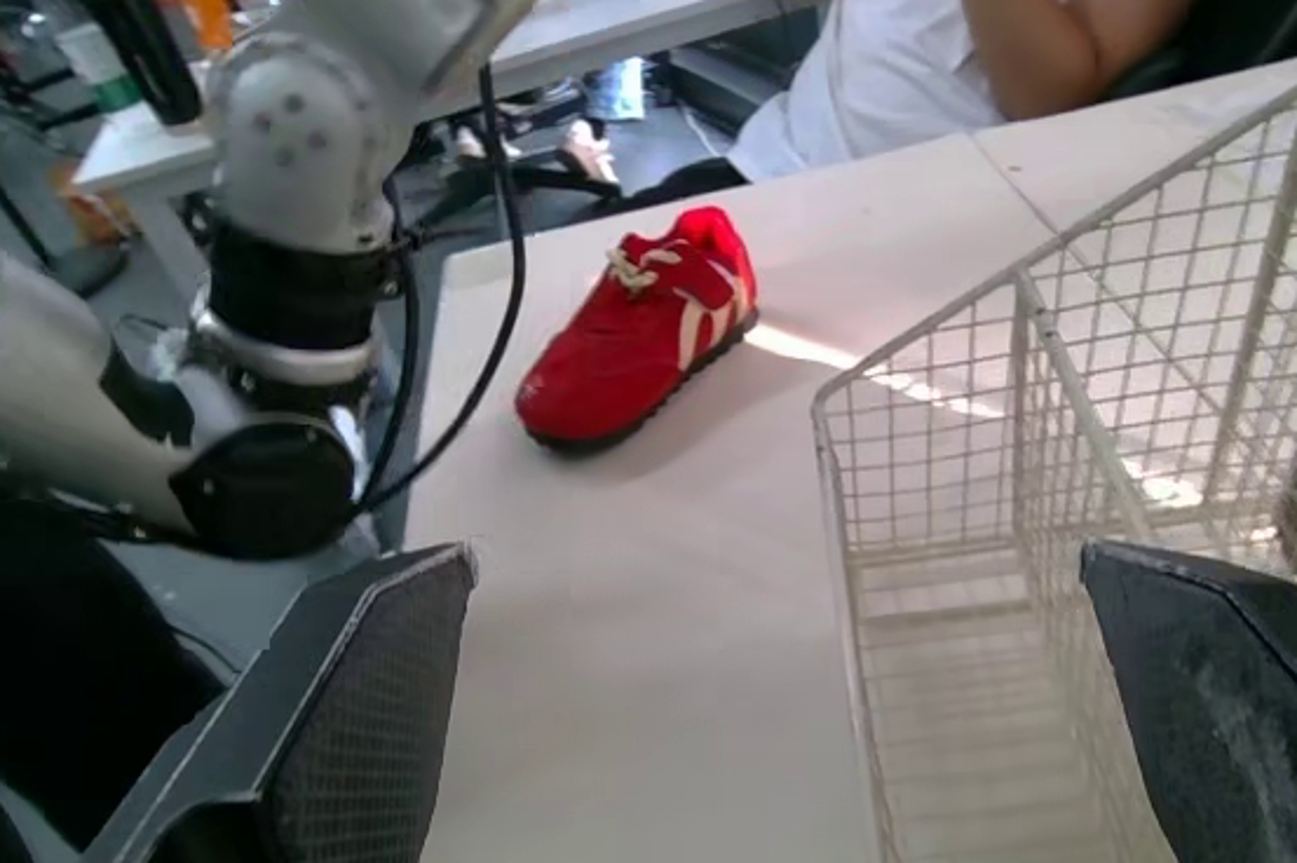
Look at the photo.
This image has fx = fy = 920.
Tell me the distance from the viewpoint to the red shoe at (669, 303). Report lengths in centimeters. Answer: Approximately 47.1 centimeters.
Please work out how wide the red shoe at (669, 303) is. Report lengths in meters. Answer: Approximately 0.072 meters.
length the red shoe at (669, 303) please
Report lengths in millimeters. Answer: Approximately 155 millimeters.
